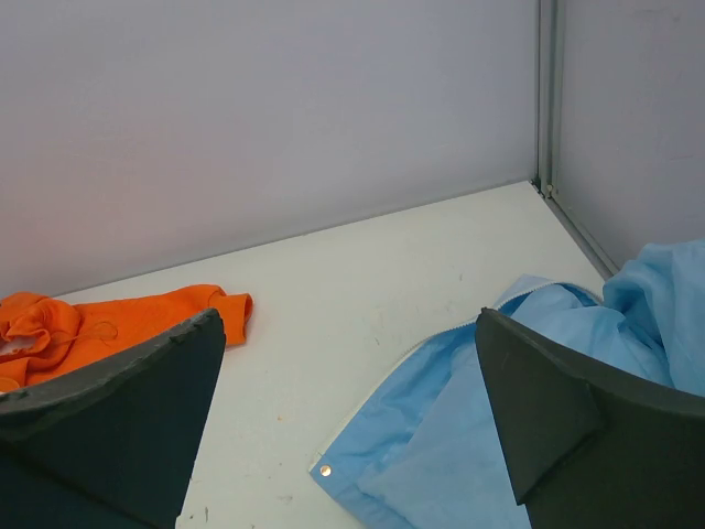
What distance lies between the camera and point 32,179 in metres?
0.71

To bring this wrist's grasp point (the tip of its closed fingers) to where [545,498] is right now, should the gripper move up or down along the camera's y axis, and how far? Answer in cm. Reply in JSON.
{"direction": "down", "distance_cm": 3.5}

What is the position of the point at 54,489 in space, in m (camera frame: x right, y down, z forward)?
(-0.047, 0.035, 0.066)

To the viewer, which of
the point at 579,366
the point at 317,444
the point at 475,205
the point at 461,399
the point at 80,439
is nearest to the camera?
the point at 80,439

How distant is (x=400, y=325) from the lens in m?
0.56

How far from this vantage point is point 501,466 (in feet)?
1.02

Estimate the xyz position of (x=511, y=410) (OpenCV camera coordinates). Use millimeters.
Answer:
(43, 39, 117)

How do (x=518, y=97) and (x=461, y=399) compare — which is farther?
(x=518, y=97)

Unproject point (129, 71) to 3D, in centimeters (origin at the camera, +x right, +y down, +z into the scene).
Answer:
(-32.8, -28.7, 62.0)

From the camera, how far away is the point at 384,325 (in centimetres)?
56.5

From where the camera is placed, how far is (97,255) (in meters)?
0.82

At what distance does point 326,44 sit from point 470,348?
0.47 m

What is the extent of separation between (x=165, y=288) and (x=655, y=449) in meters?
0.80

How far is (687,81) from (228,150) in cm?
59.8

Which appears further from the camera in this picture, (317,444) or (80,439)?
(317,444)

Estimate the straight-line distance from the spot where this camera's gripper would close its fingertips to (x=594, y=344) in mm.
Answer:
282

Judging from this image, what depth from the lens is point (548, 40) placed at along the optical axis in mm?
606

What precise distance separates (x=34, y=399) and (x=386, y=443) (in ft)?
1.29

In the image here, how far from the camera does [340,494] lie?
0.41 m

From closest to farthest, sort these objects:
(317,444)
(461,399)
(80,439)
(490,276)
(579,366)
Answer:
(80,439) → (579,366) → (461,399) → (317,444) → (490,276)

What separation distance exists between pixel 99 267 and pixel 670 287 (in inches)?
35.40

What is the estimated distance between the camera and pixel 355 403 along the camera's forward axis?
487 mm

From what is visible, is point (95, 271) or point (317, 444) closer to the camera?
point (317, 444)

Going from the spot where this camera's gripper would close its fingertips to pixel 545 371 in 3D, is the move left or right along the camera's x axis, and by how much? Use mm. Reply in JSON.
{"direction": "right", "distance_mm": 45}

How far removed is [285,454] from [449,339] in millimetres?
215

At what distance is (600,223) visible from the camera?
0.59m

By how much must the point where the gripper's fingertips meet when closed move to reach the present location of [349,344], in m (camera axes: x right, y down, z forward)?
(-0.004, 0.082, 0.408)
